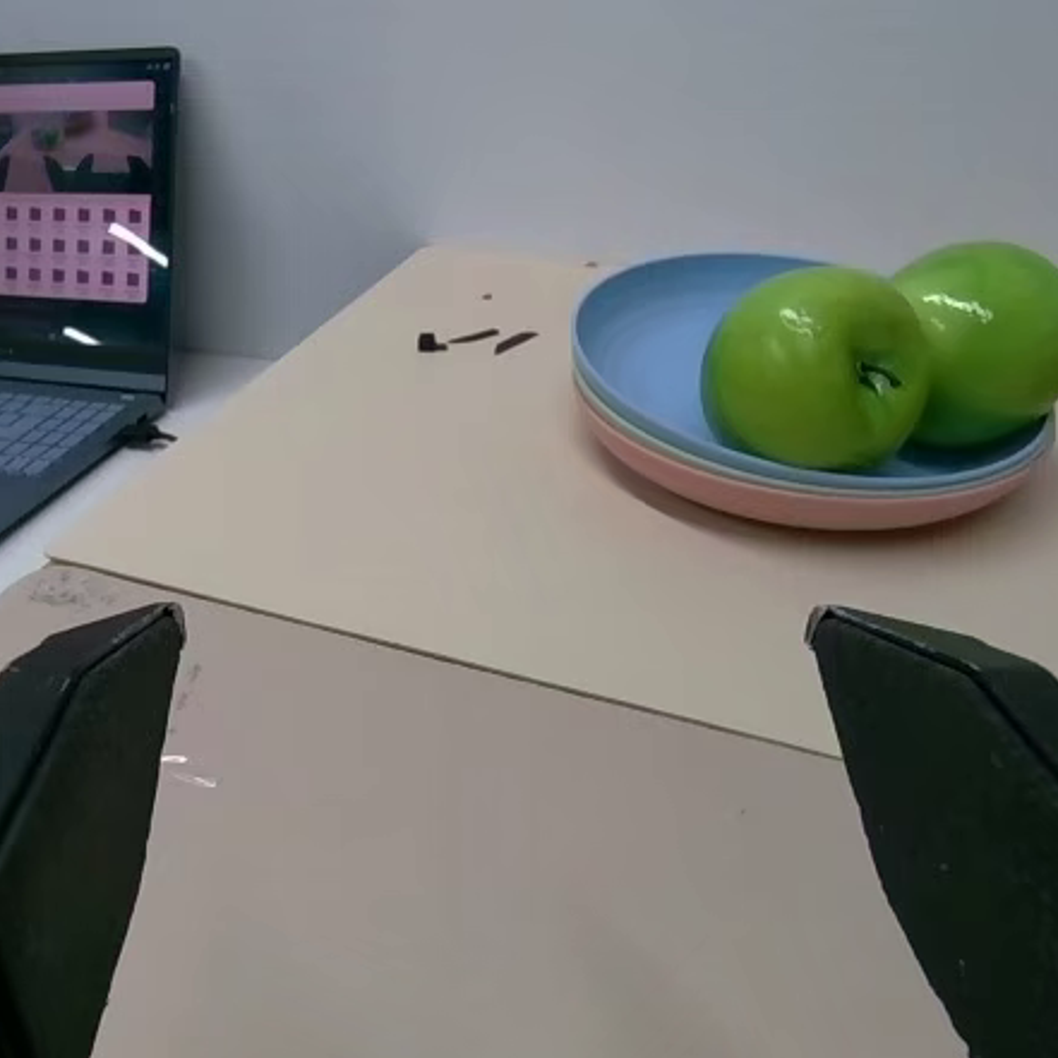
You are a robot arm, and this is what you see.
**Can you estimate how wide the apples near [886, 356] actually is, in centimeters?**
approx. 7.5 centimeters

